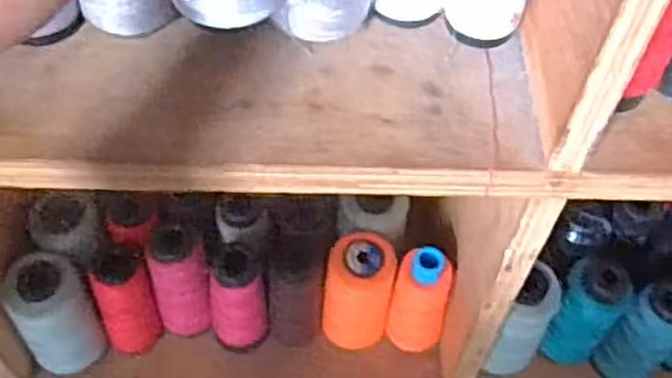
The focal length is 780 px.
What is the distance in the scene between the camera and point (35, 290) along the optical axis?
1.763 feet

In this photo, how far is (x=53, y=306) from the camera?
0.547 m

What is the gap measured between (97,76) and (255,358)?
0.337 m

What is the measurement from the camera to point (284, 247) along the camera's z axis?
58.3 centimetres

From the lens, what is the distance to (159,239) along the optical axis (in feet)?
1.876

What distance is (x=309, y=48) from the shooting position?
0.395 meters

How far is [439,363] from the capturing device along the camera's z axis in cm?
63.9

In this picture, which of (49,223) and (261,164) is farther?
(49,223)

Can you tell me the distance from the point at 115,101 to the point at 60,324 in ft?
0.822

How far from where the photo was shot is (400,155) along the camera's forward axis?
365 mm

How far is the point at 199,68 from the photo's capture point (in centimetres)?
39.1

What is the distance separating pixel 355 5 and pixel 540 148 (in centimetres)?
11.3

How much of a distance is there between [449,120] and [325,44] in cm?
7.6

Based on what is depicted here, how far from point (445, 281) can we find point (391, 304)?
52mm

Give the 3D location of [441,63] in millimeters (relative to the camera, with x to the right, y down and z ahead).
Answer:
(54, -65, 396)

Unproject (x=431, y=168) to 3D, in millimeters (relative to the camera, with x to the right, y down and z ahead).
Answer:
(45, -10, 365)

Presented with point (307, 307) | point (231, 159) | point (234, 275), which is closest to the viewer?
point (231, 159)

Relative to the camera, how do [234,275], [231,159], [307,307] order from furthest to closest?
[307,307], [234,275], [231,159]

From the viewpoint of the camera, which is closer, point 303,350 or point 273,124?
point 273,124

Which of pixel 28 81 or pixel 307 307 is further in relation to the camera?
pixel 307 307

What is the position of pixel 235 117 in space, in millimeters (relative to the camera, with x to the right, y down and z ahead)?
(-49, -35, 378)

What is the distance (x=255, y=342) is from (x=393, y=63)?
12.33 inches

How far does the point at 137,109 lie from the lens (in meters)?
0.376
